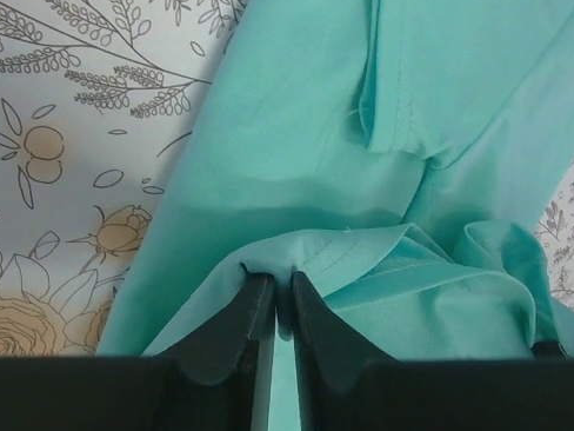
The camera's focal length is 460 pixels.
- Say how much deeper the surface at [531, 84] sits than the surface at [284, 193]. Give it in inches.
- 1.3 inches
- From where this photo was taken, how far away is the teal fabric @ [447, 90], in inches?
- 7.1 inches
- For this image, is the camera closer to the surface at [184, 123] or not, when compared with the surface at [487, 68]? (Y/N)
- Y
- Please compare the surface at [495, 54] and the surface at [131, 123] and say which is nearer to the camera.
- The surface at [131, 123]
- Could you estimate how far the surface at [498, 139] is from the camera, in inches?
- 8.1 inches
